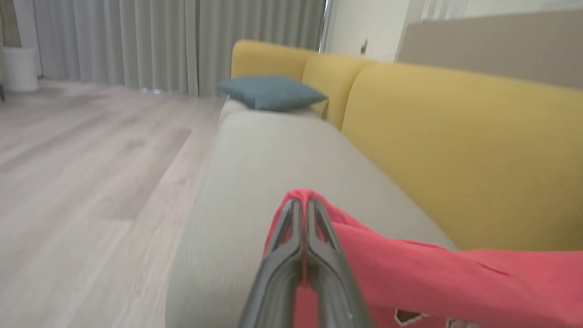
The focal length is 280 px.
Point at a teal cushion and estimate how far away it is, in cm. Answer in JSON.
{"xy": [271, 91], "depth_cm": 145.0}
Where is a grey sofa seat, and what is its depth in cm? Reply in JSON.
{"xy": [269, 155], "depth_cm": 79.7}
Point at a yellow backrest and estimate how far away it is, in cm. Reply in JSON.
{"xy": [493, 155], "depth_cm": 55.9}
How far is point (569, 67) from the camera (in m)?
0.706
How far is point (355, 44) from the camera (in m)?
2.204
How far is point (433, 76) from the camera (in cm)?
83.8
